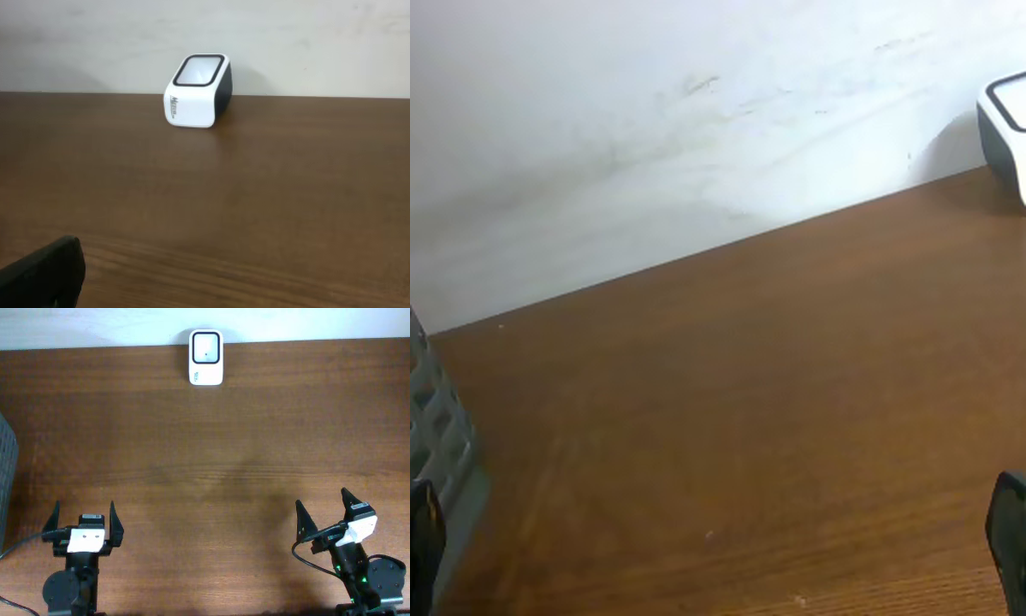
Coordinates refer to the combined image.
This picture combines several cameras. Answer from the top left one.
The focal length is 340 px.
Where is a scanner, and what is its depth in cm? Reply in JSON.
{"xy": [197, 90], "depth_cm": 53.8}
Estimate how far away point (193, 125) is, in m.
0.557
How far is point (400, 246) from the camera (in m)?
0.311
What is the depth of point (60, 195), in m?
0.428
